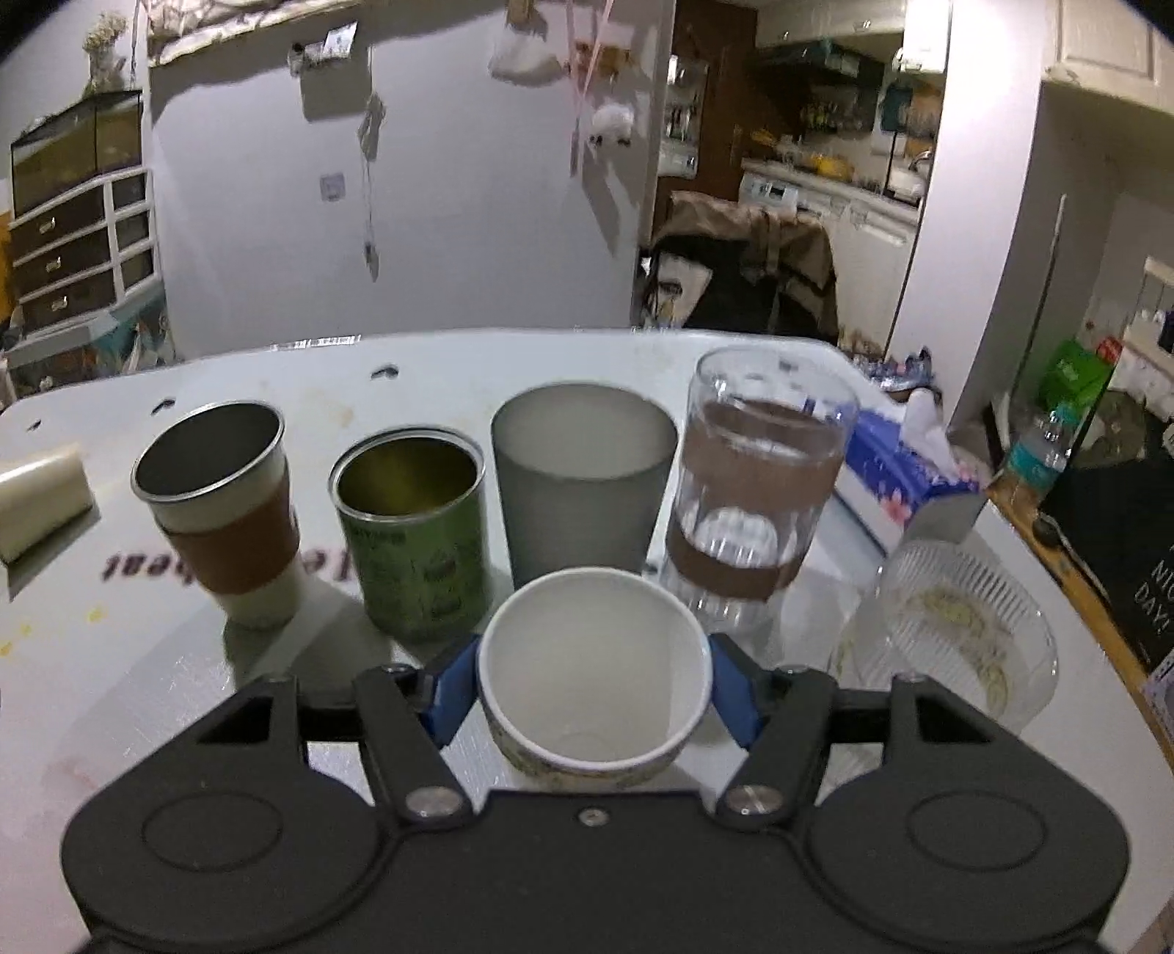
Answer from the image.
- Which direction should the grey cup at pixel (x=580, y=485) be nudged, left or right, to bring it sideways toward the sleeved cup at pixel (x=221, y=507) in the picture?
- Left.
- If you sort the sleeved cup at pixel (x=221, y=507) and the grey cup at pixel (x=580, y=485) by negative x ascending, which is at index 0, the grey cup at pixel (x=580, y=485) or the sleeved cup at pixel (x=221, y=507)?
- The grey cup.
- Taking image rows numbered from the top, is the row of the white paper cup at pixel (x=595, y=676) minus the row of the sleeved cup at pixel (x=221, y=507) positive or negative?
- Positive.
